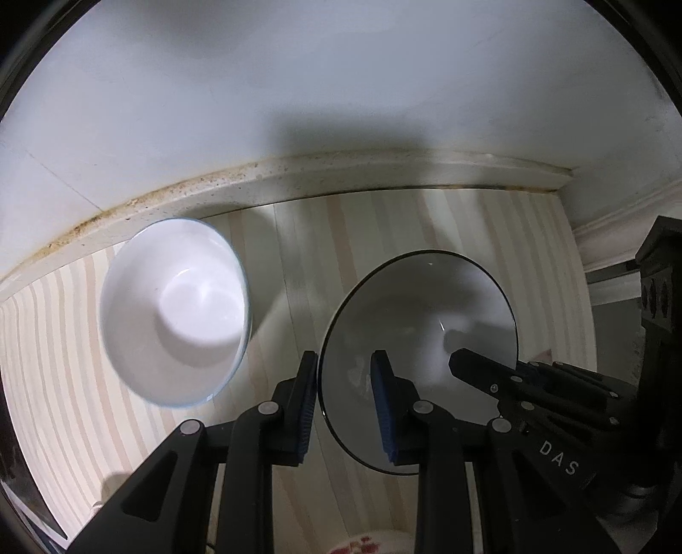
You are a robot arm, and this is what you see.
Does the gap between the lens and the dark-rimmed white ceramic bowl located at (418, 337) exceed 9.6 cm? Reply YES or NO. YES
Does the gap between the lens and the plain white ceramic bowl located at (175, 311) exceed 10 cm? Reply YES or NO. YES
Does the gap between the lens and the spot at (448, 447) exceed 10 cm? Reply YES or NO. NO
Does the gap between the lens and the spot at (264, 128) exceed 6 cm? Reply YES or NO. YES
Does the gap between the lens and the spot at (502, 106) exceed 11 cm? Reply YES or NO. YES
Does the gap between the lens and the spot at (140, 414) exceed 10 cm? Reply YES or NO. YES
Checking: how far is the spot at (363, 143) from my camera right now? approx. 18.5 cm
